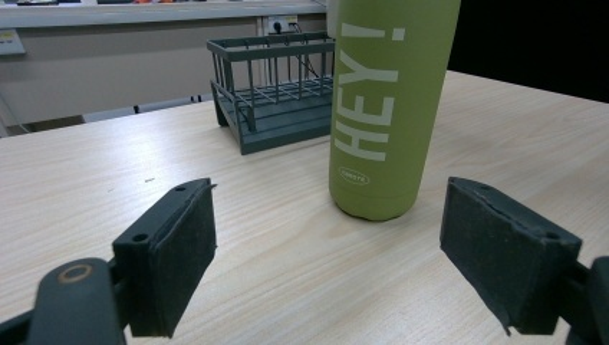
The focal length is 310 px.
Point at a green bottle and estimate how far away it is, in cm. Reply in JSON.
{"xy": [394, 32], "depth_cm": 16.3}
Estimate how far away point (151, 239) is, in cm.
6.6
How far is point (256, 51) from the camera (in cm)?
28.8
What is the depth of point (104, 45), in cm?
129.4
